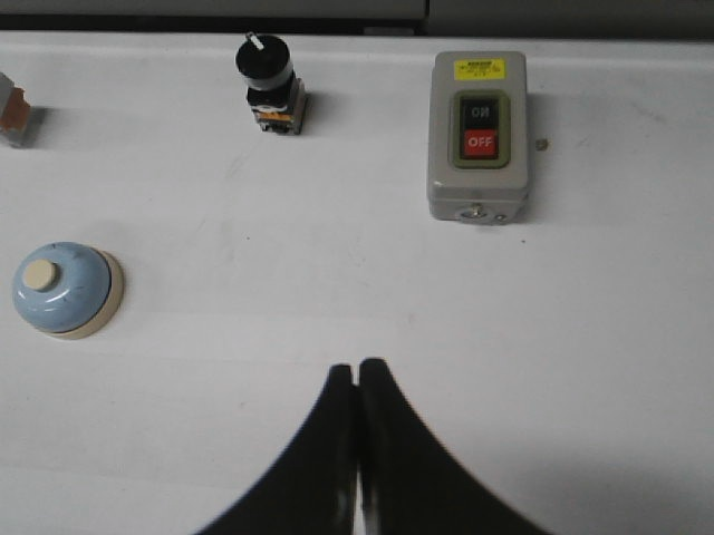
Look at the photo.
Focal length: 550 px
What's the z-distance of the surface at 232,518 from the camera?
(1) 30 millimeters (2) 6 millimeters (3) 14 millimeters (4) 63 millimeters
4
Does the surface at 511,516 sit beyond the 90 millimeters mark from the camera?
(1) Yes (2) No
2
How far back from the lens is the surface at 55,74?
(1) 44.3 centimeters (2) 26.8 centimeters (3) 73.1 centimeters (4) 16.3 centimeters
1
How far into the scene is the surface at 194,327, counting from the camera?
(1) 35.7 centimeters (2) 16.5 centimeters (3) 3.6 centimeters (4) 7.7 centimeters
1
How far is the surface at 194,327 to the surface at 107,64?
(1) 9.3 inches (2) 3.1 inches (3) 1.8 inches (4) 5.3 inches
1
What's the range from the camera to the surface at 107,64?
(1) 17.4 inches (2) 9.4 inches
1
